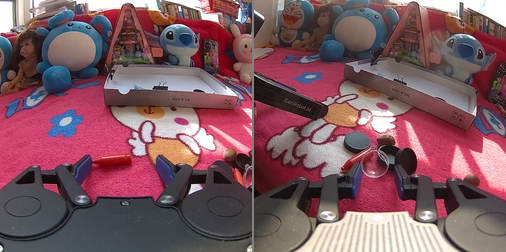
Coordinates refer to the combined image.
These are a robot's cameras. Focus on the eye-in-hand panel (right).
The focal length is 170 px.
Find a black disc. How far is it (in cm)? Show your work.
Location: (357, 141)
Edges: (344, 136), (368, 148)
Apparent span = √((368 − 344)² + (148 − 136)²) = 27 px
Physical span ≈ 3.3 cm
Depth = focal length × physical span / apparent span = 170 × 3.3 / 27 = 20.8 cm
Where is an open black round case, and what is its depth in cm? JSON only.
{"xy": [398, 157], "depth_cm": 17.5}
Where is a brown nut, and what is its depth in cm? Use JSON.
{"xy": [386, 139], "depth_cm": 21.0}
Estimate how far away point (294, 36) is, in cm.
61.2
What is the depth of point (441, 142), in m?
0.246
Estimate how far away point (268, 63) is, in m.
0.427
